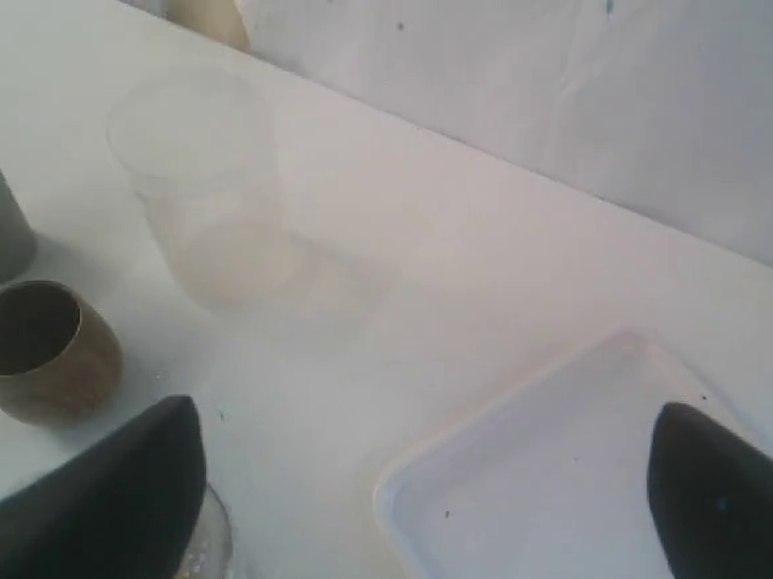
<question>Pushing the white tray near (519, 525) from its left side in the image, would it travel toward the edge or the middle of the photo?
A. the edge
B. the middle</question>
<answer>A.</answer>
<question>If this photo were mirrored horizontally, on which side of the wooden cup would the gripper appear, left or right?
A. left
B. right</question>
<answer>A.</answer>
